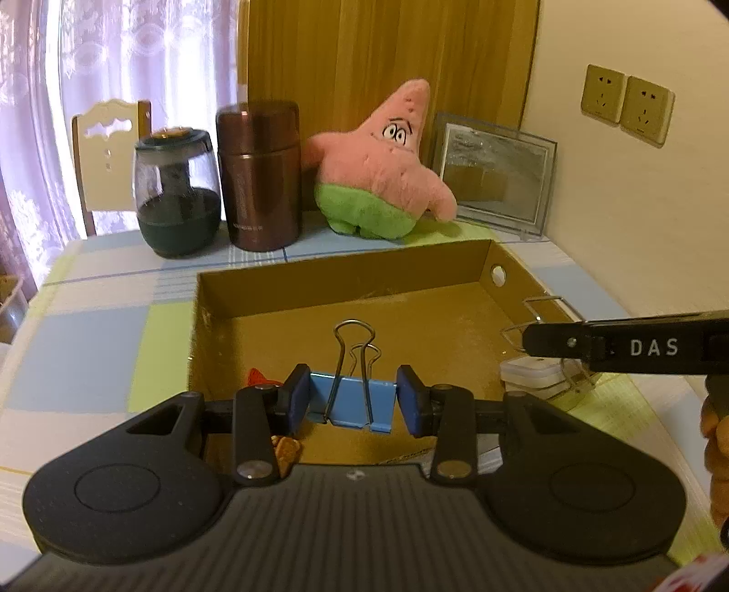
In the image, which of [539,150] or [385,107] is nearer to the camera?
[385,107]

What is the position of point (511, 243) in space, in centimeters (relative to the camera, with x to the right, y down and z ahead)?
(25.8, -7.7, 51.8)

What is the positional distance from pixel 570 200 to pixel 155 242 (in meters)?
0.652

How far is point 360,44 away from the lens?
1.322ft

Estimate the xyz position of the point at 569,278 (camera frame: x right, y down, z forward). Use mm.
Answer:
(332, -17, 453)

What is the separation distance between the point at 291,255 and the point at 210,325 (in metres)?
0.177

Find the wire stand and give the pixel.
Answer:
(542, 318)

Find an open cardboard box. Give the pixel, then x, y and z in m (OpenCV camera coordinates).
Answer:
(346, 296), at (-0.010, 0.007, 0.370)

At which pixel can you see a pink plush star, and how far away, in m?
[387,168], 0.412 m

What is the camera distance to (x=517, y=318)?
0.359 m

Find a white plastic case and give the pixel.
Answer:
(533, 371)

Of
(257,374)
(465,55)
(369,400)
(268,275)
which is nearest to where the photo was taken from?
(369,400)

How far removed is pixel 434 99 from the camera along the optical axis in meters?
0.489

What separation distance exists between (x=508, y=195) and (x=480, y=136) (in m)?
0.110

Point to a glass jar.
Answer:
(175, 196)

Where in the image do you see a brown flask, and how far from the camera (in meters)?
(259, 177), 0.395 meters

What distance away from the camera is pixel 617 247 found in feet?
1.337

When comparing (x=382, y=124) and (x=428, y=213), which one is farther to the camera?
(x=428, y=213)

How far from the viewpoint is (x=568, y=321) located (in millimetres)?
282

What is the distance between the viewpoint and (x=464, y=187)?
0.535 metres

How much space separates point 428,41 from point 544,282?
16.19 inches

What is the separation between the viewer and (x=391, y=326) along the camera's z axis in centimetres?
35.1

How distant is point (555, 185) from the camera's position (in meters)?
0.512
